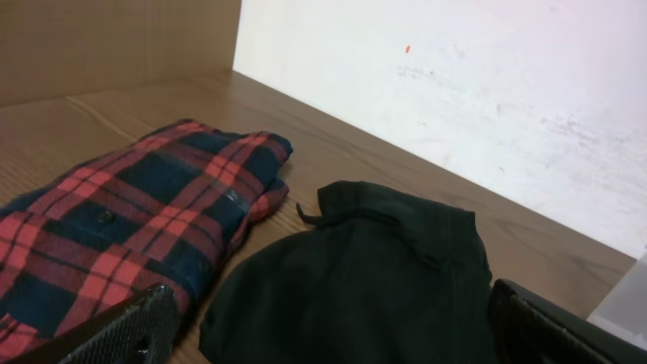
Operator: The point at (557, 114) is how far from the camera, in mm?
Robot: Around 507 mm
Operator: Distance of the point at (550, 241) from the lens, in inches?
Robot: Around 19.4 in
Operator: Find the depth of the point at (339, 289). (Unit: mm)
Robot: Around 247 mm
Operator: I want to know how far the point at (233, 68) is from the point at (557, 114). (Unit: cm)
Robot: Around 62.7 cm
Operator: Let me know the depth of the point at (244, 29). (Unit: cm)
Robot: Around 68.2 cm
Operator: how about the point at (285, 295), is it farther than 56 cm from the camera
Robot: No
